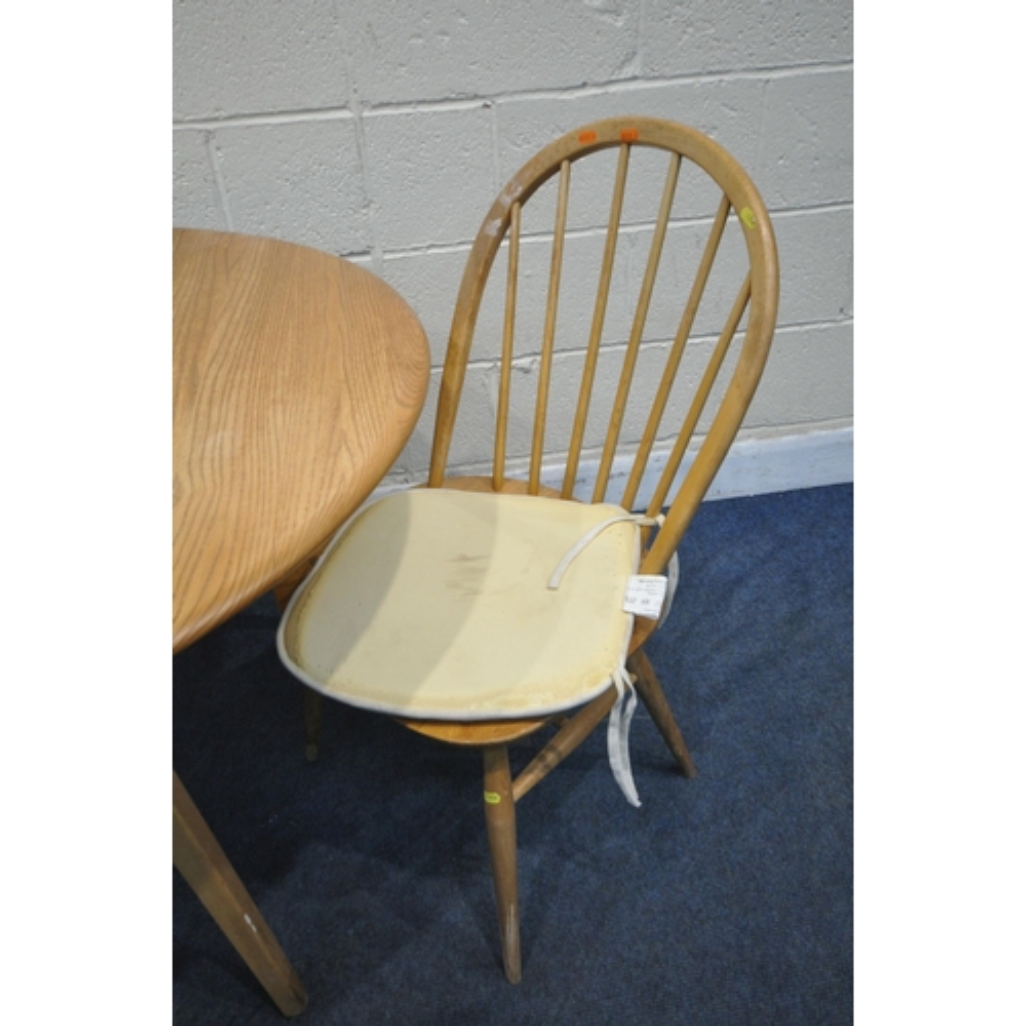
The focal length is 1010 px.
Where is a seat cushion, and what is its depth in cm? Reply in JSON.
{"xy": [464, 608], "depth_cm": 93.4}
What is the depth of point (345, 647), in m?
0.901
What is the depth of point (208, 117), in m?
1.232
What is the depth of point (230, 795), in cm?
125.0
